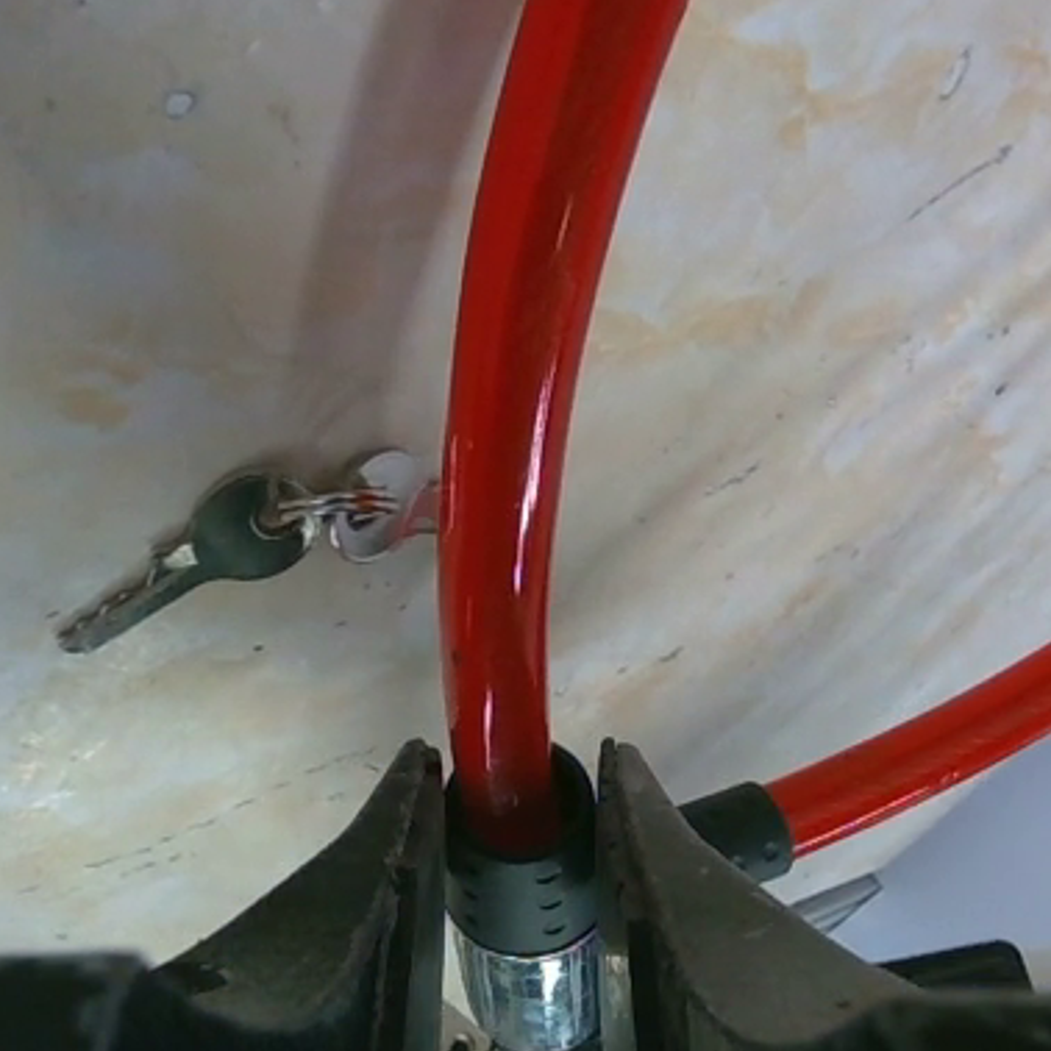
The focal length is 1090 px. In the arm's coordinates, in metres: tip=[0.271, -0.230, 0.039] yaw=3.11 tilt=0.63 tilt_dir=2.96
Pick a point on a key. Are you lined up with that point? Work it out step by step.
Key: at (232, 543)
Going straight down, the gripper lands at: (415, 629)
Offset right in the image: about -0.022 m
Offset up in the image: about 0.039 m
Image right, in the arm's axes = (cos(yaw), sin(yaw)) = (cos(3.11), sin(3.11)) = (-1.000, 0.032)
Image up, in the arm's axes = (-sin(yaw), cos(yaw)) = (-0.032, -1.000)
Move = offset right * image right + offset up * image up = -0.022 * (-1.000, 0.032) + 0.039 * (-0.032, -1.000) = (0.021, -0.040) m
New position = tip + move = (0.271, -0.230) + (0.021, -0.040) = (0.292, -0.270) m
Length of the move = sqrt(0.021^2 + (-0.040)^2) = 0.045 m
Lined up (within 0.02 m)? 0.045 >= 0.02, so no
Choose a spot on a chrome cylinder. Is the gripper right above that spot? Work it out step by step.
Chrome cylinder: at (535, 1005)
Going straight down, the gripper lands at: (415, 629)
Offset right in the image: about -0.014 m (as if seen from straight overhead; perspective puts the point's pixel right of the landing spot)
Offset up in the image: about -0.027 m
Image right, in the arm's axes = (cos(yaw), sin(yaw)) = (cos(3.11), sin(3.11)) = (-1.000, 0.032)
Image up, in the arm's axes = (-sin(yaw), cos(yaw)) = (-0.032, -1.000)
Move = offset right * image right + offset up * image up = -0.014 * (-1.000, 0.032) + (-0.027) * (-0.032, -1.000) = (0.015, 0.027) m
New position = tip + move = (0.271, -0.230) + (0.015, 0.027) = (0.286, -0.203) m
Length of the move = sqrt(0.015^2 + 0.027^2) = 0.031 m
Lined up (within 0.02 m)? 0.031 >= 0.02, so no
